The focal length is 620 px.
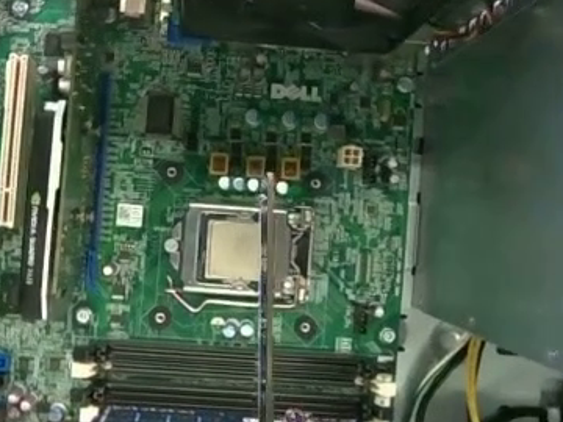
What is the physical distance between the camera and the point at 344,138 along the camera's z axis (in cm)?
32.9

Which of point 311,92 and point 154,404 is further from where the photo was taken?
point 311,92

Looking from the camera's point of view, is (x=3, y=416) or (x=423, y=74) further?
(x=423, y=74)

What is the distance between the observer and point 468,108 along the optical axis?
289mm

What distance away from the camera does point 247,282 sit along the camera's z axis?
31.7 centimetres

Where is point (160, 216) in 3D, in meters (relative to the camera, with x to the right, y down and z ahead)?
(-0.063, 0.003, 0.317)

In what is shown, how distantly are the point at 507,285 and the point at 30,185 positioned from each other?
19.0 cm

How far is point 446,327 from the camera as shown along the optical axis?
34.6 centimetres

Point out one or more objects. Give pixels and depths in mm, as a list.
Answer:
- seated stick (200, 419): 304 mm
- CPU socket (230, 247): 316 mm

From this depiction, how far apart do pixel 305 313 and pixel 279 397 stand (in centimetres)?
4.5

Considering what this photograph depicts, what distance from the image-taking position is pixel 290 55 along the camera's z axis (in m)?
0.327

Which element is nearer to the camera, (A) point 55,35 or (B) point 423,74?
(A) point 55,35

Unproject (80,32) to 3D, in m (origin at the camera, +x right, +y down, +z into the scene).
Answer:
(-0.082, -0.073, 0.246)

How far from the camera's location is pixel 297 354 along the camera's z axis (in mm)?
322

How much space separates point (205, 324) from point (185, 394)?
3.7cm

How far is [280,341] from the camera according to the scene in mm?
325

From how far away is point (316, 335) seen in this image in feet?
1.072

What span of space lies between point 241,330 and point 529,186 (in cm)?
15.5
